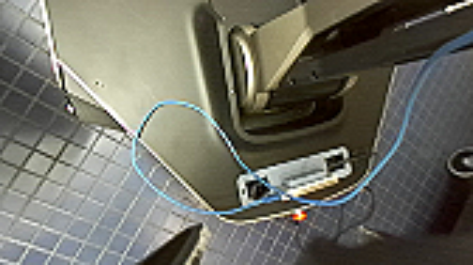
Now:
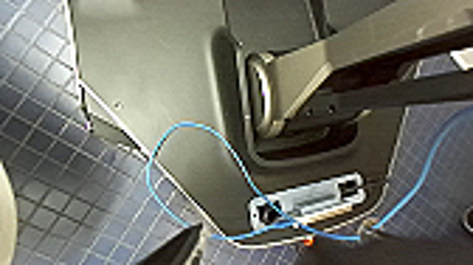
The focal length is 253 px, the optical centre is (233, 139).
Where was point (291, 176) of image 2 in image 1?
[278, 151]
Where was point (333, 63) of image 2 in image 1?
[313, 27]
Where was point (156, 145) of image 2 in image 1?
[139, 125]
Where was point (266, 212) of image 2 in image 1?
[254, 187]
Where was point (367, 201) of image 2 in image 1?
[352, 176]
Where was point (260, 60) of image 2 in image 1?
[243, 33]
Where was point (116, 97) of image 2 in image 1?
[97, 76]
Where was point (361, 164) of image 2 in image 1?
[347, 138]
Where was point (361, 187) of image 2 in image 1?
[347, 161]
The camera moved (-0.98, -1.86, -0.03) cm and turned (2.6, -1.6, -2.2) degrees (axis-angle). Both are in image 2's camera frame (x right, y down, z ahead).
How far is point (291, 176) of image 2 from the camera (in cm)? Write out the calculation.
Match in image 1: (278, 151)
Lens distortion: small
With the camera's turn undone = (278, 151) rotated by (-2.6, 1.6, 2.2) degrees = (285, 165)
Parallax in y = 165 − 176 = -11 px
Pixels from centre = 165 − 139 = 26 px
Depth = (focal length × move down − pixels from centre × move ahead) ÷ parallax = (253 × (-1.86) − 26 × (-0.03)) ÷ (-11) = (-470.58 − (-0.78)) ÷ (-11) = -469.8 ÷ (-11) = 42.7 cm
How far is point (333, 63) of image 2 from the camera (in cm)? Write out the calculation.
Match in image 1: (313, 27)
Lens distortion: small
With the camera's turn undone = (313, 27) rotated by (-2.6, 1.6, 2.2) degrees = (323, 43)
Parallax in y = 43 − 63 = -20 px
Pixels from centre = 43 − 139 = -96 px
Depth = (focal length × move down − pixels from centre × move ahead) ÷ parallax = (253 × (-1.86) − (-96) × (-0.03)) ÷ (-20) = (-470.58 − 2.88) ÷ (-20) = -473.46 ÷ (-20) = 23.7 cm
